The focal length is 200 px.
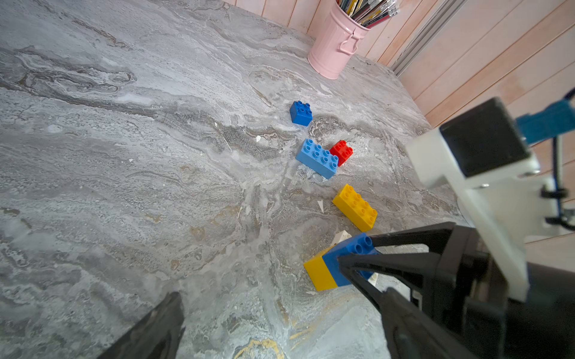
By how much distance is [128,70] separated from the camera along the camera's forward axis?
260 millimetres

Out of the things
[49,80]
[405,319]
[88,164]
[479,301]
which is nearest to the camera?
[405,319]

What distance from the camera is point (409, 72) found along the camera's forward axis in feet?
2.352

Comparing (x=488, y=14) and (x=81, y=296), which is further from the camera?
(x=488, y=14)

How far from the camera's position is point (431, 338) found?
6.6 cm

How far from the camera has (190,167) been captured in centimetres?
23.4

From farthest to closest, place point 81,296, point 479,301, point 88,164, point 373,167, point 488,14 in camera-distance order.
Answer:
point 488,14 > point 373,167 > point 88,164 > point 81,296 > point 479,301

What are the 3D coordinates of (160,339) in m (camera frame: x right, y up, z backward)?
(-0.046, -0.055, -0.076)

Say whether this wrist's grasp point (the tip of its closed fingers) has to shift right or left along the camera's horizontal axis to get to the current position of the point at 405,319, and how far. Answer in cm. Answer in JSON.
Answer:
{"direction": "right", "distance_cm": 4.7}

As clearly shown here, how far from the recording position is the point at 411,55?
690mm

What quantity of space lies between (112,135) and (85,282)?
0.448ft

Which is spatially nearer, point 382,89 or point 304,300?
point 304,300

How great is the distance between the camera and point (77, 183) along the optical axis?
0.595 feet

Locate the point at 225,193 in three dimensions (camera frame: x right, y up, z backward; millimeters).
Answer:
(-66, -12, -236)

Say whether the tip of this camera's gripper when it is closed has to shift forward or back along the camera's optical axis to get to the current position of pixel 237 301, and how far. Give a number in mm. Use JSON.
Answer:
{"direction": "forward", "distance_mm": 95}

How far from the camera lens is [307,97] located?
1.322 feet

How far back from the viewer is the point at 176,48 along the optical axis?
0.314 metres

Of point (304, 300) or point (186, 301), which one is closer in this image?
point (186, 301)

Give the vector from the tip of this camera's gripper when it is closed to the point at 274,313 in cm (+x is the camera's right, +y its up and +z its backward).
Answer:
(-0.8, -7.0, -10.3)

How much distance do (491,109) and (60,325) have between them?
0.280 meters

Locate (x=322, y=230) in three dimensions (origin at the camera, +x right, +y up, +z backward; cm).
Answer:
(5.4, -5.9, -26.9)

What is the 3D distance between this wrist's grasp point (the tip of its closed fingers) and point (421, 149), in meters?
0.103

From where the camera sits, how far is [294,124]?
347 mm

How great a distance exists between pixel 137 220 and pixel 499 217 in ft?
0.833

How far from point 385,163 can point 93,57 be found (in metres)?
0.483

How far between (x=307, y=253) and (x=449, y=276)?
14.7cm

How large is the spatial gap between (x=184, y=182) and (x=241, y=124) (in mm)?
118
